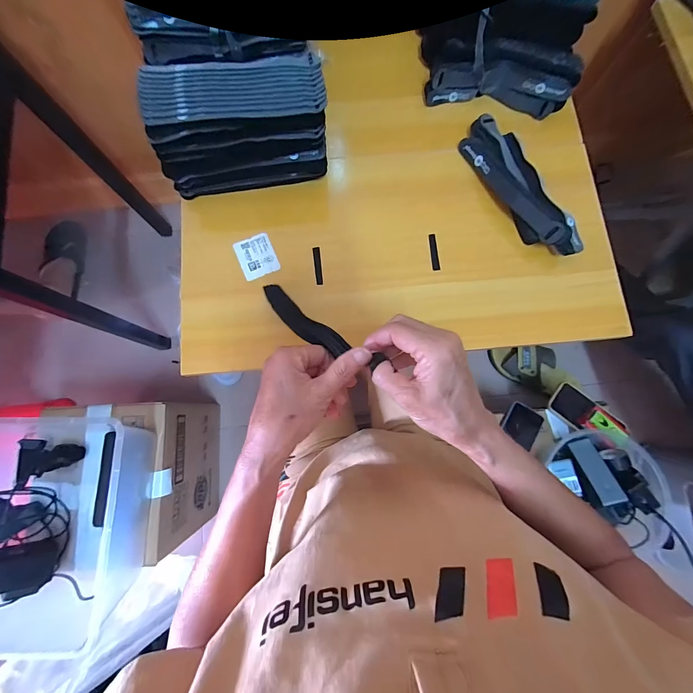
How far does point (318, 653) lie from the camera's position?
171 millimetres

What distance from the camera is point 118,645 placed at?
0.665 metres

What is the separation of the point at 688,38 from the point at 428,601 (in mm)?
908

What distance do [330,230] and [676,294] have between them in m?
1.137

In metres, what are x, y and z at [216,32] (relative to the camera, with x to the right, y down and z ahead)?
(-0.158, -0.383, 0.398)

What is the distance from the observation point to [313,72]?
37.2 cm

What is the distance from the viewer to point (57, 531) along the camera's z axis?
568 millimetres

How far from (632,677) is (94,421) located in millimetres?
757

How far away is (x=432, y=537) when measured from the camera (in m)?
0.230

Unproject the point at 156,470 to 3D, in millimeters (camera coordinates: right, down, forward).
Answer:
(-344, 226, 593)

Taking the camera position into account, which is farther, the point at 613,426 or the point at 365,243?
the point at 613,426

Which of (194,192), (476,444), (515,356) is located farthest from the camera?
(515,356)

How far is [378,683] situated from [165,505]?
58.3 centimetres

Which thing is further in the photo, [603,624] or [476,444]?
[476,444]

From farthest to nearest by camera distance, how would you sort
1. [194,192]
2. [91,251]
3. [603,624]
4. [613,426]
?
[91,251]
[613,426]
[194,192]
[603,624]

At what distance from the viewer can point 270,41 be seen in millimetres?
420

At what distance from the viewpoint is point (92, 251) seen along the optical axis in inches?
39.04

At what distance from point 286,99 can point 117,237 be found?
86.0cm

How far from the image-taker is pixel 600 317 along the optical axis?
0.447m

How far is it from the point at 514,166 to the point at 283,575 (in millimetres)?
540

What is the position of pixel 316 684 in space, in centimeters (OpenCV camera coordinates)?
(-1.5, 16.4, 15.9)

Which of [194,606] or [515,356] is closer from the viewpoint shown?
[194,606]

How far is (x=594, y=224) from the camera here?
1.569 feet
